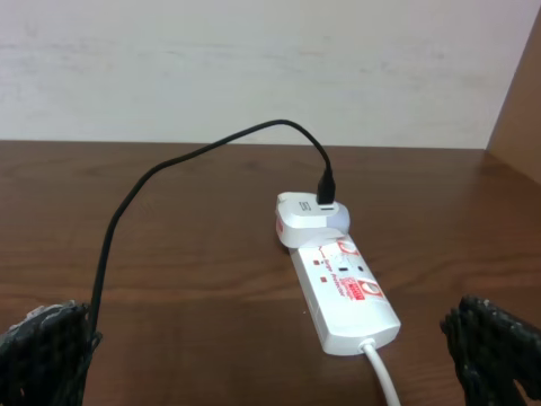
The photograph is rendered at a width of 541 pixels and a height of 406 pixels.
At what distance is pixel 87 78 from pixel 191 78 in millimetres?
151

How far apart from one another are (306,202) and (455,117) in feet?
1.481

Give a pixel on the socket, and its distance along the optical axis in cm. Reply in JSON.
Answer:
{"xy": [348, 287], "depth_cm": 31.4}

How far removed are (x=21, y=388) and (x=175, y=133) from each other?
0.558 metres

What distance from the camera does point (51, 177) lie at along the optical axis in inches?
18.96

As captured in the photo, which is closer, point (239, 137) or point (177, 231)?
point (177, 231)

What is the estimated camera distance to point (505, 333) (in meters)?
0.077

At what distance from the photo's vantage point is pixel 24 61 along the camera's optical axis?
1.651 feet

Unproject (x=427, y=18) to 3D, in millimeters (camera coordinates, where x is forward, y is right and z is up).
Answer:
(565, 242, 284)

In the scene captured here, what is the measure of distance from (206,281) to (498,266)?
0.310 m

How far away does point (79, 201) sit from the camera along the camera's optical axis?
0.439 m

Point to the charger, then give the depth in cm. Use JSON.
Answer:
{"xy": [185, 158], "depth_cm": 55.3}

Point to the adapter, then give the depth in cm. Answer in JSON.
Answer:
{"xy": [307, 214], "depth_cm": 34.5}

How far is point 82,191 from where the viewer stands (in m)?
0.457

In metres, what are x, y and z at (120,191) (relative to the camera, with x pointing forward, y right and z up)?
(0.463, -0.193, 0.015)

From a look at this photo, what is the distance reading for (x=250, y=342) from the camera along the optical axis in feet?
0.946

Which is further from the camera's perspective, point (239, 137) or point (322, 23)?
point (239, 137)

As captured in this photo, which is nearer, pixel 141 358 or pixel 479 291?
pixel 141 358

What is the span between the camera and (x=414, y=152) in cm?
65.2

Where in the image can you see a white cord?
(383, 373)

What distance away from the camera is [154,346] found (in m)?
0.277
